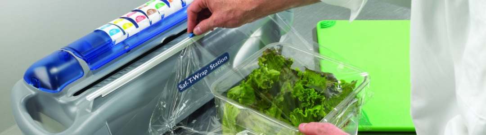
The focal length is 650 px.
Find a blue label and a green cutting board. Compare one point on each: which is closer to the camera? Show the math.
Blue label: at (202, 72), depth ≈ 126.5 cm
Green cutting board: at (380, 65), depth ≈ 153.1 cm
Depths: 126.5 < 153.1
Answer: blue label
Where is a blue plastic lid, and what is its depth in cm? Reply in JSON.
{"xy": [109, 50], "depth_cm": 125.2}
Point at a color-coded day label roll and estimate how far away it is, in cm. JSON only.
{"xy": [114, 33], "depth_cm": 125.7}
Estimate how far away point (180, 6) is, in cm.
135.6
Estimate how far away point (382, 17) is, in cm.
170.7
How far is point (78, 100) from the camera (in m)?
1.183
